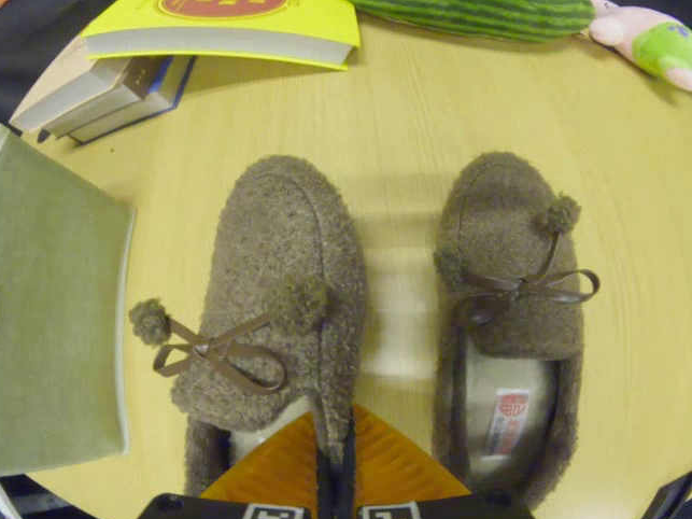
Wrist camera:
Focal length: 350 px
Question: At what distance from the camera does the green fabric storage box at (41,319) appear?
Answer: About 16.4 cm.

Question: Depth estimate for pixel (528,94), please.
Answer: About 26.0 cm.

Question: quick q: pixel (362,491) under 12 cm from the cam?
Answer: Yes.

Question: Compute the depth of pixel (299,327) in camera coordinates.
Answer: About 11.8 cm.

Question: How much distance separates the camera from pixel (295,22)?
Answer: About 24.6 cm.

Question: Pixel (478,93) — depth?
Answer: About 26.5 cm.

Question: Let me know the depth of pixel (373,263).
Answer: About 23.2 cm.

